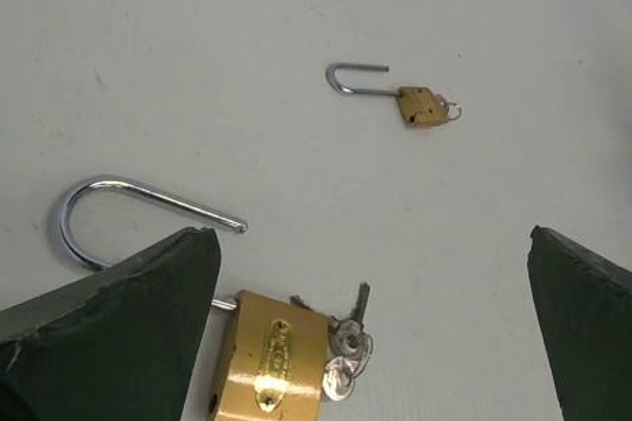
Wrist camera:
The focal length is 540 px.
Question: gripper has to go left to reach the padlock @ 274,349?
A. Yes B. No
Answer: A. Yes

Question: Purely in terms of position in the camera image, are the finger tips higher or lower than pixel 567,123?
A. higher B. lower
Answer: B. lower

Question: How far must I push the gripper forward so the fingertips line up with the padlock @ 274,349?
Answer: 0.5 centimetres

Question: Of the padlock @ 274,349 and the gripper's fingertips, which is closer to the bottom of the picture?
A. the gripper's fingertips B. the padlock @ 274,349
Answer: B. the padlock @ 274,349

